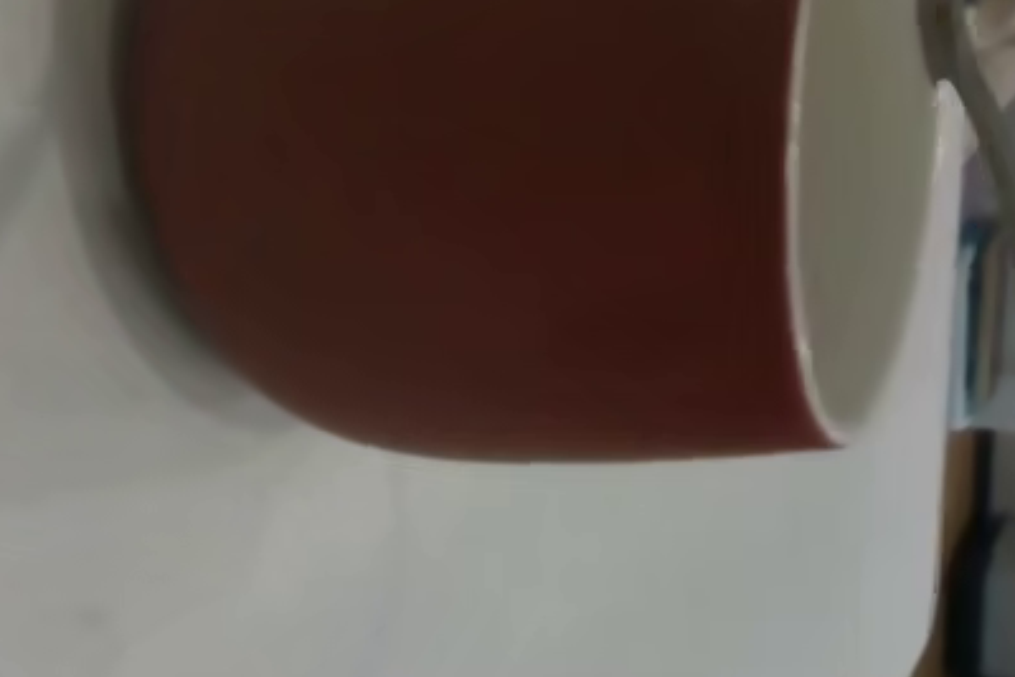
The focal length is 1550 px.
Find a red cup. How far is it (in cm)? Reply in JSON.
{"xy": [475, 196], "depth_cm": 17.1}
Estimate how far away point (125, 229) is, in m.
0.200
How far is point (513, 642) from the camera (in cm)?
32.5
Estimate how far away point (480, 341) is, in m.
0.181
